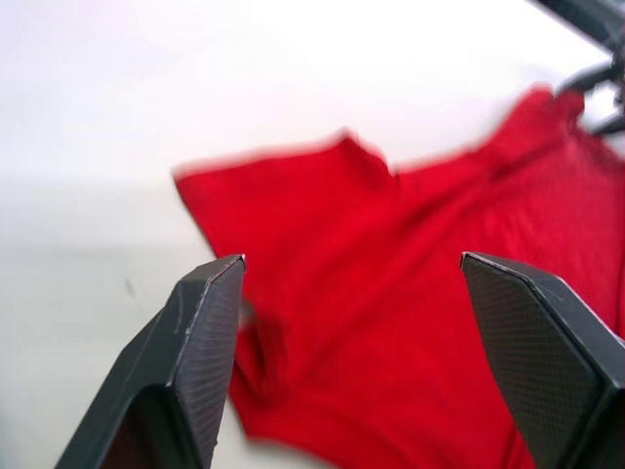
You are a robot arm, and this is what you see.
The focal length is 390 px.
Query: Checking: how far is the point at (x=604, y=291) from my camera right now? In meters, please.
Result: 0.259 meters or so.
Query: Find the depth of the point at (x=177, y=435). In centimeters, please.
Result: It's 6.0 centimeters away.
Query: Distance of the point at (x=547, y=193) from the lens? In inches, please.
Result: Around 11.7 inches.
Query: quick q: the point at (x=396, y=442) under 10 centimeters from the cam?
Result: No.
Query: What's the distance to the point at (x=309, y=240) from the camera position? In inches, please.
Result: 7.7 inches or so.
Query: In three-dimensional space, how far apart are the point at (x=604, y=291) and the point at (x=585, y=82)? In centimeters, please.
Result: My estimate is 22.9 centimeters.
